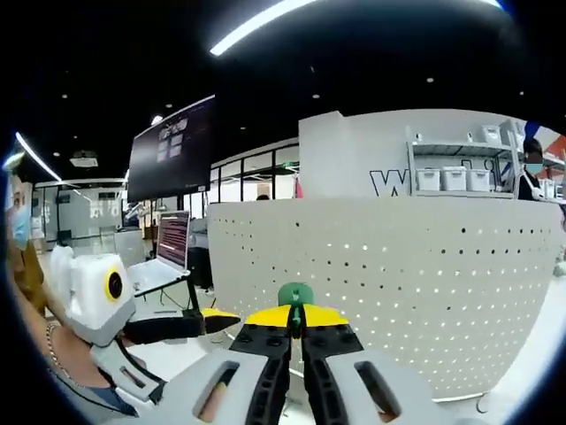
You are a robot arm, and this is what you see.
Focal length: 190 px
Of the two, the spot at <163, 242> and the spot at <198, 347>, the one nearest the camera is the spot at <198, 347>.
The spot at <201, 235> is at a depth of 279.8 centimetres.
Measured point to point, the spot at <442, 266> and the spot at <433, 180> are 193.6 centimetres apart.
The segment joining the spot at <163, 242> and the spot at <388, 137> has a length of 281.5 centimetres.
The distance from the camera to the spot at <433, 180> is 154.0 centimetres.
Of the spot at <442, 266> and the spot at <259, 204>, the lower depth value goes to the spot at <442, 266>.
